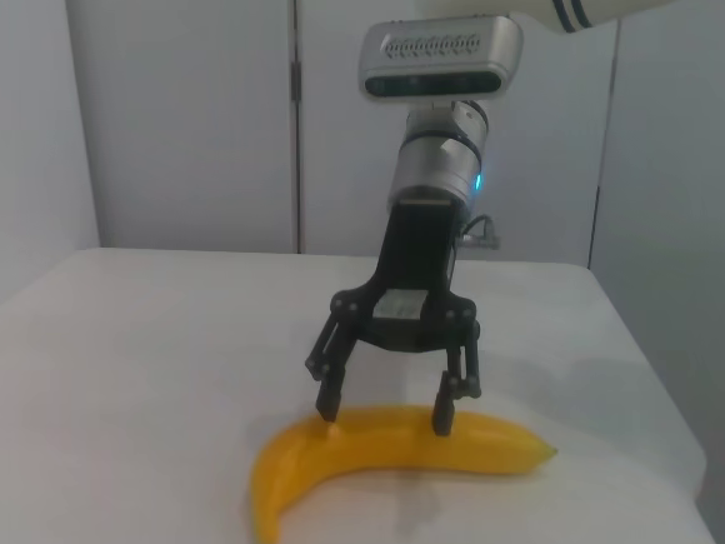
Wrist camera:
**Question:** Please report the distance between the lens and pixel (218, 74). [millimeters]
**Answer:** 879 mm

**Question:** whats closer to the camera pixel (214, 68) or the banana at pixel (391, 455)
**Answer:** the banana at pixel (391, 455)

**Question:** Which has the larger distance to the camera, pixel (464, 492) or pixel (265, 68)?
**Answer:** pixel (265, 68)

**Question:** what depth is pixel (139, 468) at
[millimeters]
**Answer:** 491 mm

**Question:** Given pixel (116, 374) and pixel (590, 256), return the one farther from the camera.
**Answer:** pixel (590, 256)

